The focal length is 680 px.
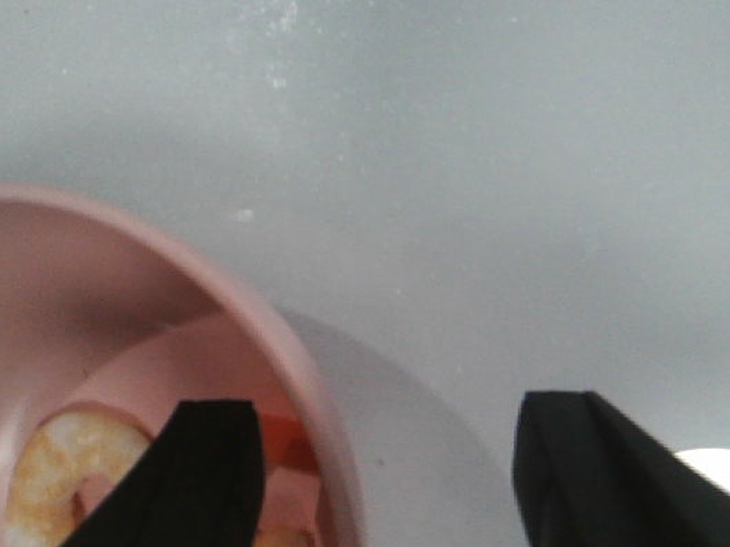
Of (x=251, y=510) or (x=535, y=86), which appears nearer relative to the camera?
(x=251, y=510)

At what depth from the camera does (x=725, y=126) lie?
15.2 cm

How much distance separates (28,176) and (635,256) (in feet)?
0.53

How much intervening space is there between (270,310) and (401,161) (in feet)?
0.16

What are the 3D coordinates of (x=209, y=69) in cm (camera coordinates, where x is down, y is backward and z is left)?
(-5.3, -17.9, 4.1)

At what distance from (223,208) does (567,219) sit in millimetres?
86

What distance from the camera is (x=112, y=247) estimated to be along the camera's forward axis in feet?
0.45

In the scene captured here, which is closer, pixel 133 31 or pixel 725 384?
pixel 725 384

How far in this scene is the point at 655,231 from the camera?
15.5cm

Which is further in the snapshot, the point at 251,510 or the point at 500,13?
the point at 500,13

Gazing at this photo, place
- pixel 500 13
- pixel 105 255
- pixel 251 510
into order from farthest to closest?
pixel 500 13, pixel 105 255, pixel 251 510

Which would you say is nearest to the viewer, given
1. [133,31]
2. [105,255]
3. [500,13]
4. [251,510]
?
[251,510]

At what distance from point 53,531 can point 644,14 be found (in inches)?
7.37

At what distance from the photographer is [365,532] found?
16.8 centimetres

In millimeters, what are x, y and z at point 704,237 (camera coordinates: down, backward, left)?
(-8, -153, -76)

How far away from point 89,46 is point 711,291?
0.555ft

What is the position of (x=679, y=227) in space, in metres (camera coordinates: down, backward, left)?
(-0.010, -0.154, -0.071)

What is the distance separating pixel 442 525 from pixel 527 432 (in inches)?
2.86

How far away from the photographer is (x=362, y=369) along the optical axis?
0.17 meters

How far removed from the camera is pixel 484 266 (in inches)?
6.45

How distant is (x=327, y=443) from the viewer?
0.458 ft

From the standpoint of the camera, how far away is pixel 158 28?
0.18m

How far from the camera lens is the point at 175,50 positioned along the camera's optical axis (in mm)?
181
